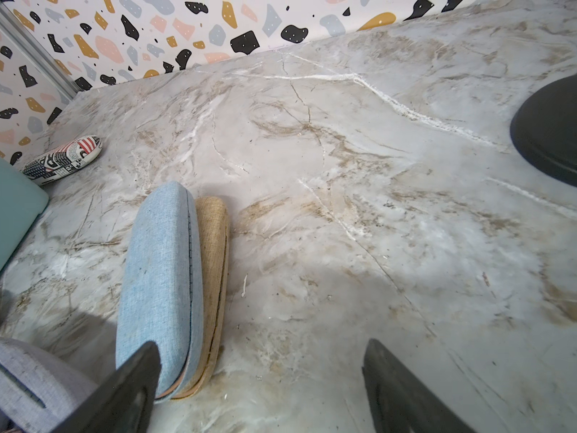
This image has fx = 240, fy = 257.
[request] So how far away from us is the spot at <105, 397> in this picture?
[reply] 6.1 centimetres
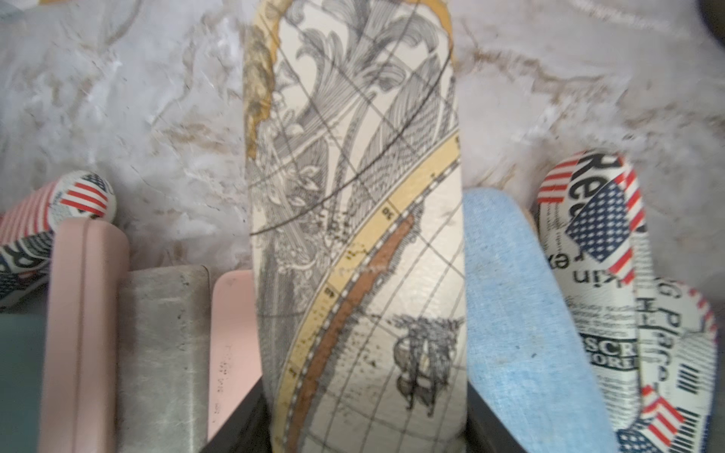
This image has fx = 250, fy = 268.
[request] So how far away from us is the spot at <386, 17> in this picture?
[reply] 6.1 centimetres
